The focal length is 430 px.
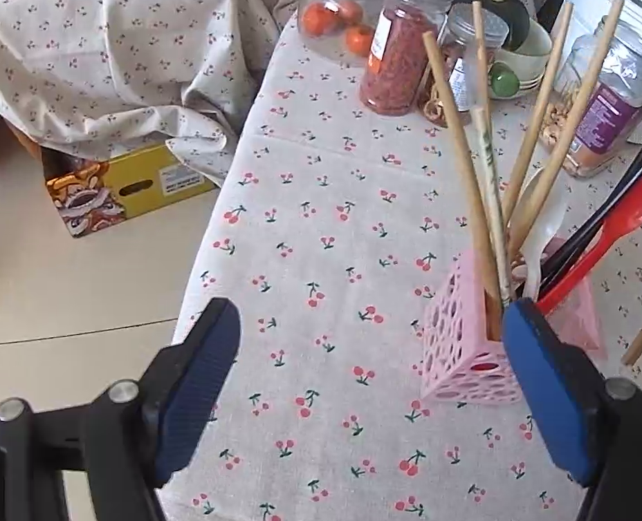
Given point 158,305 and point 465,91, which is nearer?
point 465,91

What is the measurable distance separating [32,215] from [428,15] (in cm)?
71.0

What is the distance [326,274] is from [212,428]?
13.4 centimetres

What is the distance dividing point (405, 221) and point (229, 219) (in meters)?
0.139

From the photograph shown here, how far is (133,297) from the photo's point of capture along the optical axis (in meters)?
0.602

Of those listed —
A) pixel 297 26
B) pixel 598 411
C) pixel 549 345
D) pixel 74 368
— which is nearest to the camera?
pixel 598 411

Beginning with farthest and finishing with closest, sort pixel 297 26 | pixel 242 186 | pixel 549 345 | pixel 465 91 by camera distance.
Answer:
1. pixel 297 26
2. pixel 465 91
3. pixel 242 186
4. pixel 549 345

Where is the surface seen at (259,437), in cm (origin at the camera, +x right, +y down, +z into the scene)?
(-3.8, 10.6, 23.8)

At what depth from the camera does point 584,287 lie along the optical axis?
202 millimetres

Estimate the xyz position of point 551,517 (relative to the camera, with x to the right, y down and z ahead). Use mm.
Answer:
(144, 181, 216)

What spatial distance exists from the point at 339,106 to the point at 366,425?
0.297m

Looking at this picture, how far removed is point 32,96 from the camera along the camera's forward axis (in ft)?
1.469

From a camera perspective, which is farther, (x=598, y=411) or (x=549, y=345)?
(x=549, y=345)

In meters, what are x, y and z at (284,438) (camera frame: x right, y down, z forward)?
(-0.024, 0.107, 0.240)

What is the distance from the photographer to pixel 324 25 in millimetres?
422

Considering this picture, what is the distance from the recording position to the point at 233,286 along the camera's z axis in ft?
0.949

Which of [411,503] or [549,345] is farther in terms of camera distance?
[411,503]

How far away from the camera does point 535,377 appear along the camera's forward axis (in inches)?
3.48

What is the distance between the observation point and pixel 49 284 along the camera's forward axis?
583mm

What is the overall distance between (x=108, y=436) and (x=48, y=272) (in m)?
0.665

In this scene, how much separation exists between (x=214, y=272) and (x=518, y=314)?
0.748ft

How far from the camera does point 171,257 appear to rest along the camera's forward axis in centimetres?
64.6

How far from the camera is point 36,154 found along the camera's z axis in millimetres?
587
